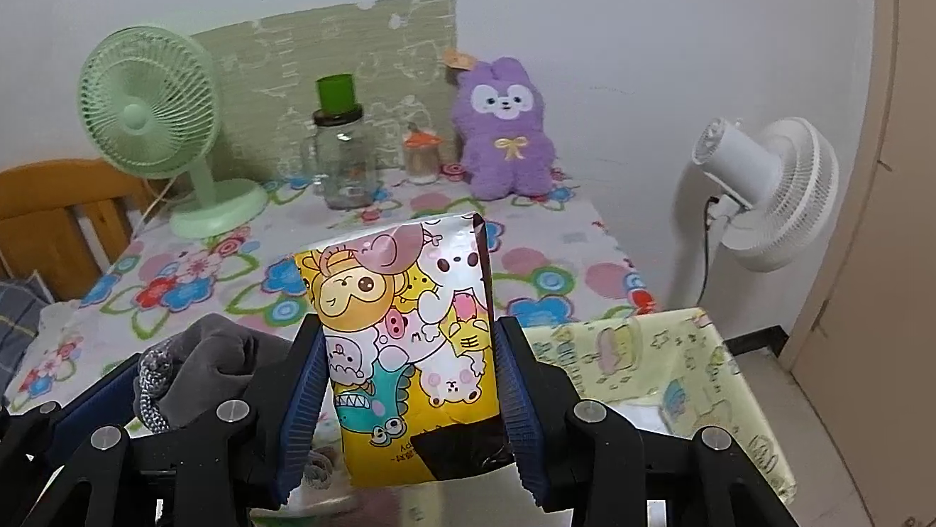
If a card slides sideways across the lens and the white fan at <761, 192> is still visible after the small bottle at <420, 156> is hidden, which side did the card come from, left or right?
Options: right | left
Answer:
left
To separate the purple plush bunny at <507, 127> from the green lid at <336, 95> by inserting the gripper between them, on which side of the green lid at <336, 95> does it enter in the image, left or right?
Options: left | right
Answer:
right
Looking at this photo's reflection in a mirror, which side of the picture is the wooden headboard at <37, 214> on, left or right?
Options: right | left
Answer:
right
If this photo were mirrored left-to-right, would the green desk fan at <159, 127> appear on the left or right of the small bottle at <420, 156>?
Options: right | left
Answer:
right
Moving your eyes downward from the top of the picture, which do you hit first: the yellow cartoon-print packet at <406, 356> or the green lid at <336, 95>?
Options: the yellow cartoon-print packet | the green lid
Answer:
the green lid
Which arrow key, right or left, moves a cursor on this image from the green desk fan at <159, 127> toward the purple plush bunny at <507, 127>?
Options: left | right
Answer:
right
